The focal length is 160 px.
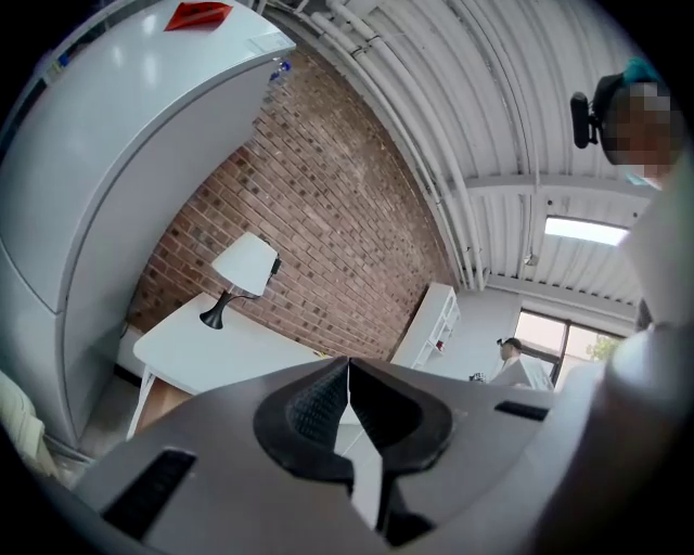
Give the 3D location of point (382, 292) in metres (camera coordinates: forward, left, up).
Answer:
(1.466, -0.315, -0.152)

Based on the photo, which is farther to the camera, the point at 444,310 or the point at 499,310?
the point at 499,310

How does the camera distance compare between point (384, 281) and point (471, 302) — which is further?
point (471, 302)

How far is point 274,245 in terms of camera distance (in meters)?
0.875

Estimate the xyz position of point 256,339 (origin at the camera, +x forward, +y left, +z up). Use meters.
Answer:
(0.660, 0.413, -0.293)

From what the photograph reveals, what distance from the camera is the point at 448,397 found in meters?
0.052

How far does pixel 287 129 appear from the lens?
30.20 inches

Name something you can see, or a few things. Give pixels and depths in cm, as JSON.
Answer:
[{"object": "desk", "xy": [217, 352], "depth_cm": 39.8}]

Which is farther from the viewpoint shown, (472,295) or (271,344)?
(472,295)

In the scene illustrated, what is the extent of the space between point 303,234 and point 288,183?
0.315m

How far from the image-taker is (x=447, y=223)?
1749mm

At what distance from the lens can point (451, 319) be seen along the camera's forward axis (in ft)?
6.597

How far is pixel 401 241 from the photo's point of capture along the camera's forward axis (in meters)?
1.515

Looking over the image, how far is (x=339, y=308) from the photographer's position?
1.215 m

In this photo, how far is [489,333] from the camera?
2.053m

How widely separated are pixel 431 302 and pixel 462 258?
104.2 cm

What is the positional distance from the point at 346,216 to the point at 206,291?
97.5 cm

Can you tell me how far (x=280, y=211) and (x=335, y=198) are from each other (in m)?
0.386
